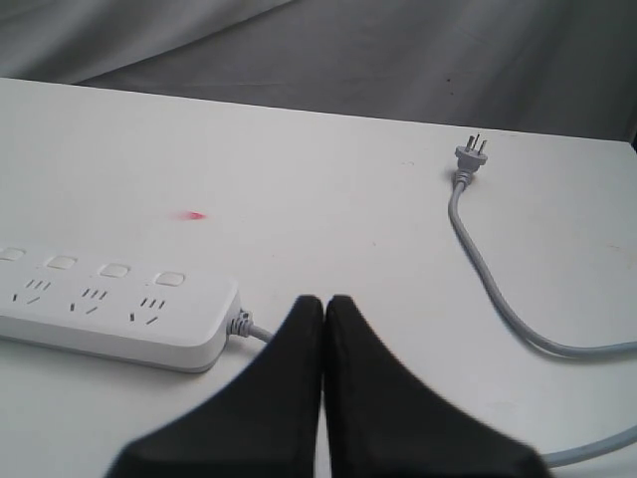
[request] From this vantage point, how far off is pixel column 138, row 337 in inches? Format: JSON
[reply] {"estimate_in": 11.6}
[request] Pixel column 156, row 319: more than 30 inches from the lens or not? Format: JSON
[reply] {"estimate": false}
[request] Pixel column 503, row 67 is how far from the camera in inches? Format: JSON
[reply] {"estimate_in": 44.6}
